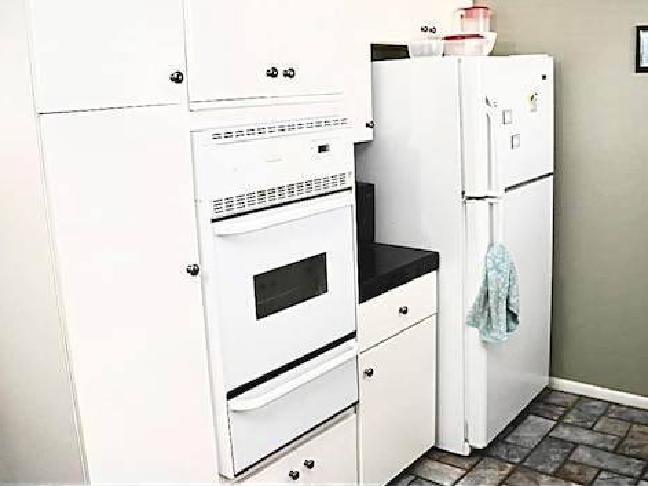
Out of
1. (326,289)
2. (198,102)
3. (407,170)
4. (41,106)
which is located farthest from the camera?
(407,170)

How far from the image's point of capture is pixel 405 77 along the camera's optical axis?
2.77 metres

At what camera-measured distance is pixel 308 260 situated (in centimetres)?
226

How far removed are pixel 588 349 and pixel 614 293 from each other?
298mm

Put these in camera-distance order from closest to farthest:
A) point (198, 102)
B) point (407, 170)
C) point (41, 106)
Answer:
point (41, 106) → point (198, 102) → point (407, 170)

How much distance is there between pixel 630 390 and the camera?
336 cm

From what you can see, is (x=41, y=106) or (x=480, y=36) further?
(x=480, y=36)

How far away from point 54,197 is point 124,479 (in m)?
0.73

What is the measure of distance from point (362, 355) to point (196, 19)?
1.24 m

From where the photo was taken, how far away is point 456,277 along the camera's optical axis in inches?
112

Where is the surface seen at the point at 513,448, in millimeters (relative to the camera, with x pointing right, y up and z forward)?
(784, -847, 3047)

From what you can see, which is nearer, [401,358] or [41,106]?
[41,106]

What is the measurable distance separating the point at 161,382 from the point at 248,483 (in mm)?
483

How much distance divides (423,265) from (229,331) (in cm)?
100

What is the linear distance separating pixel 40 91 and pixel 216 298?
69 cm

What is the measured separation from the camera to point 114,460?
1.84m

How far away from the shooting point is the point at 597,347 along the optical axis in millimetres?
3406

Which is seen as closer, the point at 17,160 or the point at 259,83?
the point at 17,160

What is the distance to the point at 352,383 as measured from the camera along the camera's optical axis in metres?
2.50

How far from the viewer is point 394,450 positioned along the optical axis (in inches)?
109

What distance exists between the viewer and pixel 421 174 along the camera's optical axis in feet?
9.28

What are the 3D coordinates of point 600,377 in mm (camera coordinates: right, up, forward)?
(1289, -629, 3430)

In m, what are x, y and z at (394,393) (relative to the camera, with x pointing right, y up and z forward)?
(0.26, -0.55, 2.73)
